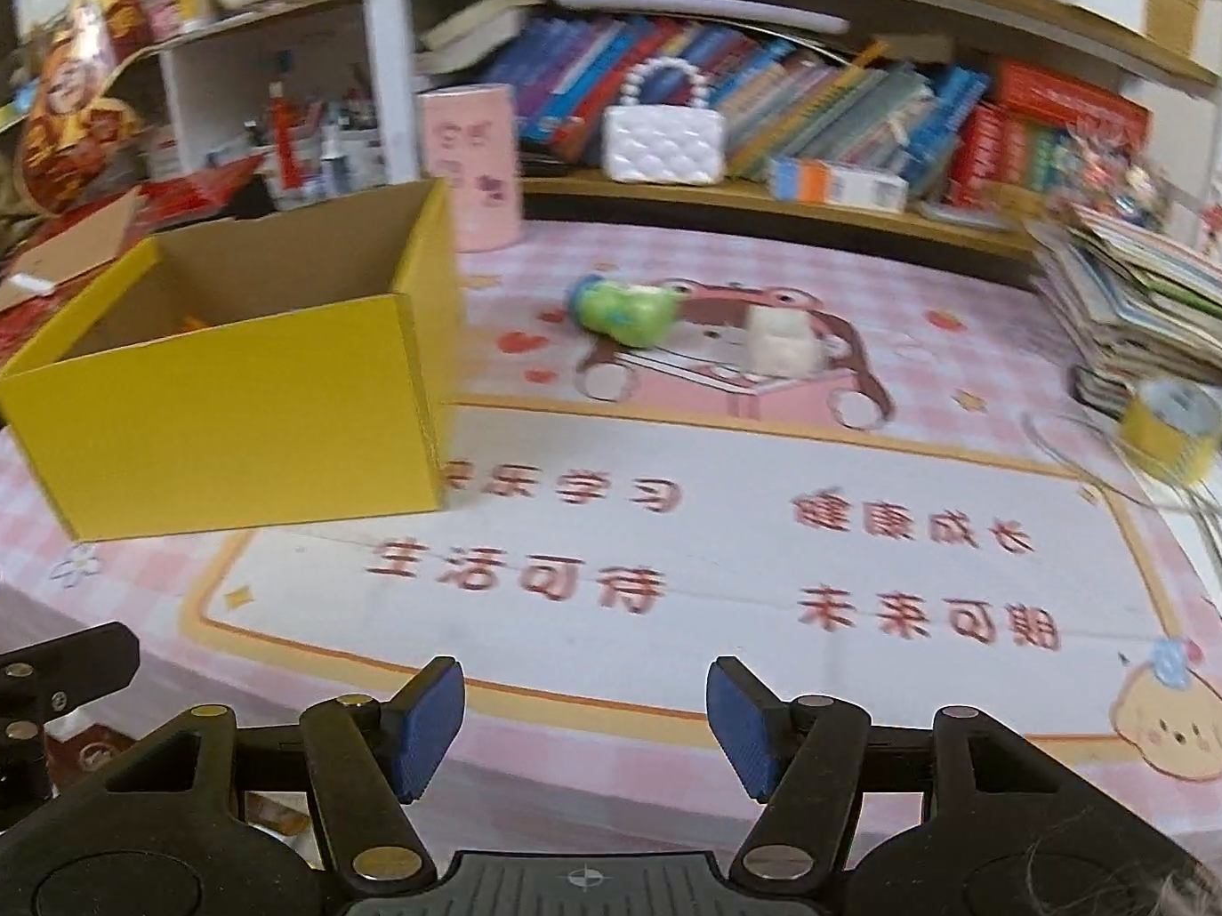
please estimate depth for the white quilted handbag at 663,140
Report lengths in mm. 603 millimeters
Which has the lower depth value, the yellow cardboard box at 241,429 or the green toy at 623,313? the yellow cardboard box
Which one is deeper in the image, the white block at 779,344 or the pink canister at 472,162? the pink canister
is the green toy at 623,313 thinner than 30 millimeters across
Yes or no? no
